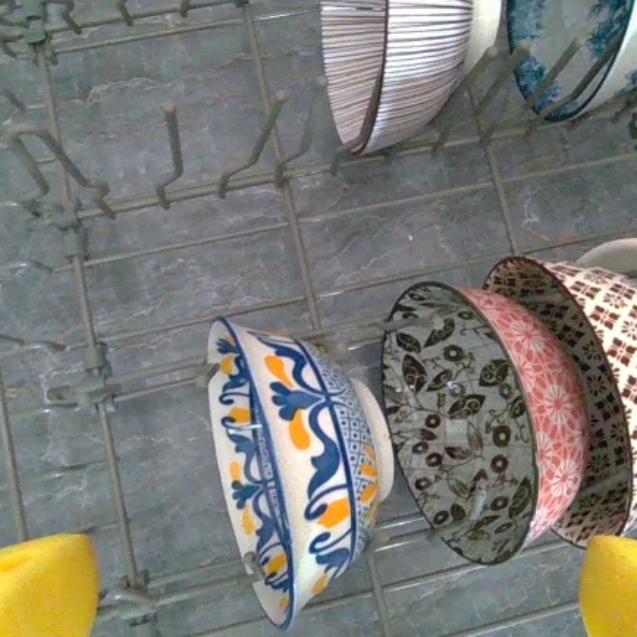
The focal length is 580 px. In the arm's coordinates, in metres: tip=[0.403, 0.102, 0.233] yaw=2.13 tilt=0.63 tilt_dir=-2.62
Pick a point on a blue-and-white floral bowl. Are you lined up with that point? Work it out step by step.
Blue-and-white floral bowl: at (298, 429)
Where the gripper would land if lowered vertically: (332, 508)
Error right in the image ≈ -0.010 m
Error up in the image ≈ 0.025 m
Image right, in the arm's axes = (cos(yaw), sin(yaw)) = (cos(2.13), sin(2.13)) = (-0.531, 0.848)
Image up, in the arm's axes = (-sin(yaw), cos(yaw)) = (-0.848, -0.531)
Move = error right × image right + error up × image up = -0.010 × (-0.531, 0.848) + 0.025 × (-0.848, -0.531) = (-0.016, -0.022) m
Goal = tip + move = (0.403, 0.102) + (-0.016, -0.022) = (0.387, 0.080) m
Length of the move = √((-0.016)² + (-0.022)²) = 0.027 m
Lined up (within 0.02 m)? 0.027 ≥ 0.02, so no
